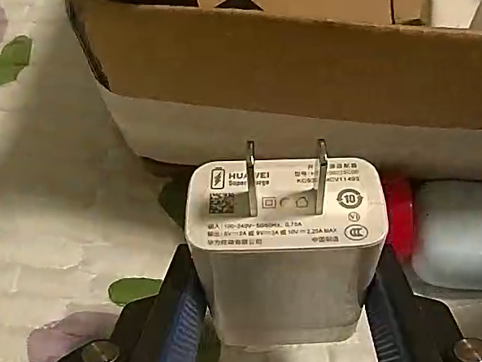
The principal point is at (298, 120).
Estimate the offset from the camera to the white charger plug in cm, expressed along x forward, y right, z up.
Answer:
(9.4, 0.1, -2.3)
